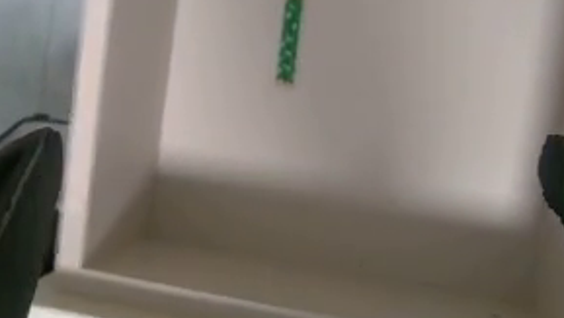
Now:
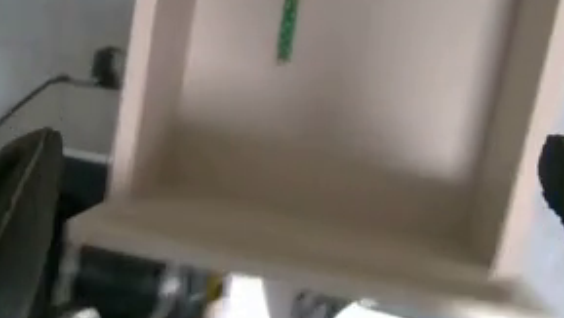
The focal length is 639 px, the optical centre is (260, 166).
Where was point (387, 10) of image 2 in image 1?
[415, 15]
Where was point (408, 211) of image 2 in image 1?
[454, 269]
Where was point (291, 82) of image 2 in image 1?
[298, 108]
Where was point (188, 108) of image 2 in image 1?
[170, 152]
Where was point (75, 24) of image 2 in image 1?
[64, 59]
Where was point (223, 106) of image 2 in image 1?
[215, 143]
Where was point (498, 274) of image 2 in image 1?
out of view
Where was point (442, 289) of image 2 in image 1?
out of view
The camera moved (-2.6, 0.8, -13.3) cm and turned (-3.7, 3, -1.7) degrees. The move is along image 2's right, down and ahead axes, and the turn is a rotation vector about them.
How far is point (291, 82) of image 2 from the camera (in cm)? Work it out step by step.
Same point in image 1: (298, 108)
Lens distortion: small
Without the rotation = (298, 108) rotated by (3.7, -3, 1.7) degrees = (267, 67)
Shift in x = 267 - 291 = -24 px
Pixels from centre = 267 - 260 = 7 px
Depth = (focal length * move right - pixels from centre * move ahead) / shift = (639 * (-2.6) - 7 * (-13.3)) / (-24) = (-1661.4 - (-93.1)) / (-24) = -1568.3 / (-24) = 65.3 cm
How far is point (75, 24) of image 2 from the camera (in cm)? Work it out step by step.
Same point in image 1: (64, 59)
Lens distortion: small
Without the rotation = (64, 59) rotated by (3.7, -3, 1.7) degrees = (28, 7)
Shift in x = 28 - 75 = -47 px
Pixels from centre = 28 - 260 = -232 px
Depth = (focal length * move right - pixels from centre * move ahead) / shift = (639 * (-2.6) - (-232) * (-13.3)) / (-47) = (-1661.4 - 3085.6) / (-47) = -4747 / (-47) = 101.0 cm
